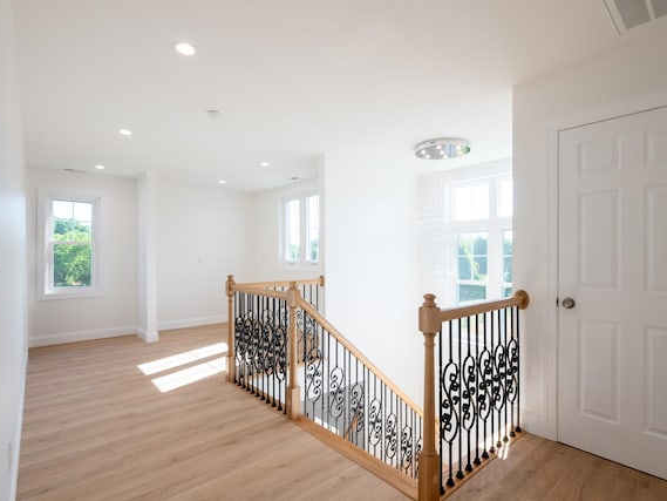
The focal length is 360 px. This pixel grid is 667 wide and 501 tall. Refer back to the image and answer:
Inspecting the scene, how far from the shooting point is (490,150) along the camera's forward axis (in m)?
4.23

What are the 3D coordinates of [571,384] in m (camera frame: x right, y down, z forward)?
(1.60, 0.90, 2.32)

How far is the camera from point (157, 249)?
638 cm

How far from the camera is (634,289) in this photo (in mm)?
2099

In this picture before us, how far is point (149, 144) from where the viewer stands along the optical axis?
13.8 feet

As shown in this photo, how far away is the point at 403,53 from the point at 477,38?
445 millimetres

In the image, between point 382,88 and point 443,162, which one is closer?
point 382,88

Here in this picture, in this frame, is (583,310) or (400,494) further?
(583,310)

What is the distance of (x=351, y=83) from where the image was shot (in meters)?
2.67

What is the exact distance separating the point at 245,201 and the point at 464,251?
4.48 meters

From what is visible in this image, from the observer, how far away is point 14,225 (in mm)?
2261

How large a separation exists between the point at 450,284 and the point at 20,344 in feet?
15.9

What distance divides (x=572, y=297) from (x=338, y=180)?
2950 mm

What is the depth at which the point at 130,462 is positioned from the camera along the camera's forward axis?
235cm

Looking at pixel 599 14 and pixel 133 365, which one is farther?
pixel 133 365

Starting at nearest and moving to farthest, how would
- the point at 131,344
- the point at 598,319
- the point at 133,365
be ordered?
1. the point at 598,319
2. the point at 133,365
3. the point at 131,344

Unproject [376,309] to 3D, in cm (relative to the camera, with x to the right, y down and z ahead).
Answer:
(61, 82, 494)

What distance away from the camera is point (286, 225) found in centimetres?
672

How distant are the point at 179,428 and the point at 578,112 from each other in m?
3.68

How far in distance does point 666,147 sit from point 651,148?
2.7 inches

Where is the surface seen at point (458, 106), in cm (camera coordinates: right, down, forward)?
(109, -124, 303)

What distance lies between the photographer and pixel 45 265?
17.6ft

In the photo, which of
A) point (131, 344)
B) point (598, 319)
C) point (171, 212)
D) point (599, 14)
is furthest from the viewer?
point (171, 212)
